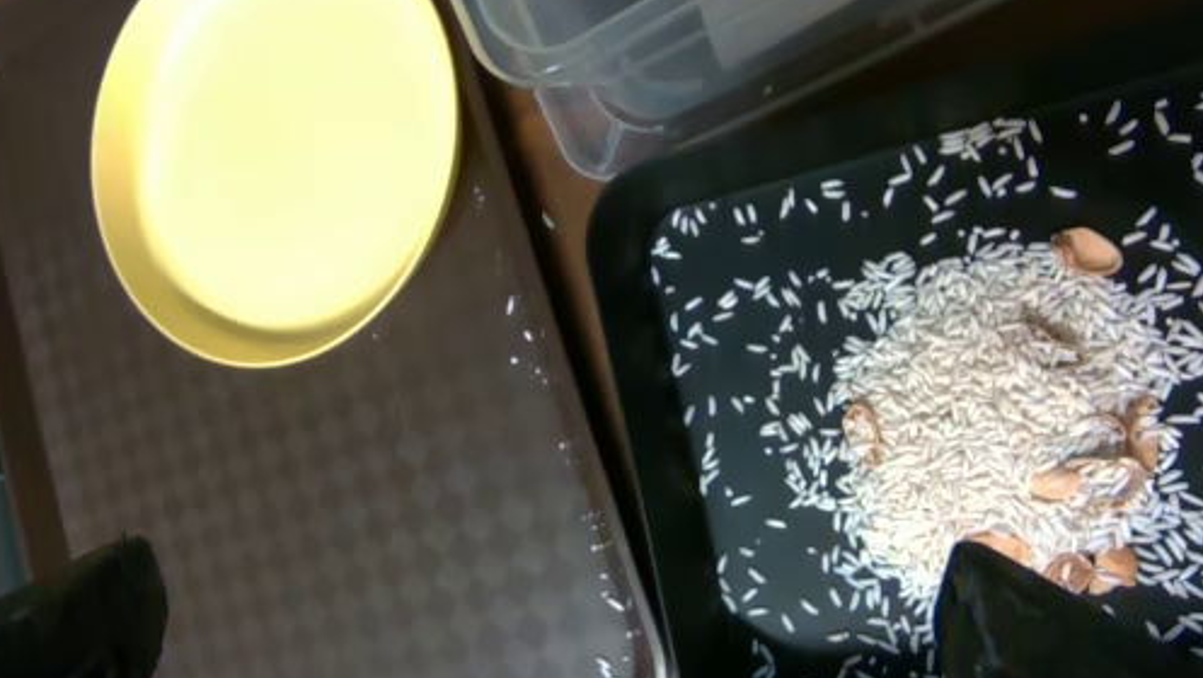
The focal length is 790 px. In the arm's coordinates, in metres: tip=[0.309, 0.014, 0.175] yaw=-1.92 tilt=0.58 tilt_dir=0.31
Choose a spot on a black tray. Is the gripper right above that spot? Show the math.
Black tray: pixel (1184, 54)
Spot straight below the gripper: (747, 438)
Offset right in the image: about 0.120 m
Offset up in the image: about 0.112 m
Image right, in the arm's axes = (cos(yaw), sin(yaw)) = (cos(-1.92), sin(-1.92)) = (-0.342, -0.940)
Image up, in the arm's axes = (-sin(yaw), cos(yaw)) = (0.940, -0.342)
Move = offset right * image right + offset up * image up = 0.120 * (-0.342, -0.940) + 0.112 * (0.940, -0.342) = (0.064, -0.151) m
Target = tip + move = (0.309, 0.014) + (0.064, -0.151) = (0.373, -0.137) m
Length of the move = sqrt(0.064^2 + (-0.151)^2) = 0.164 m
Lined up (within 0.02 m)? 0.164 >= 0.02, so no
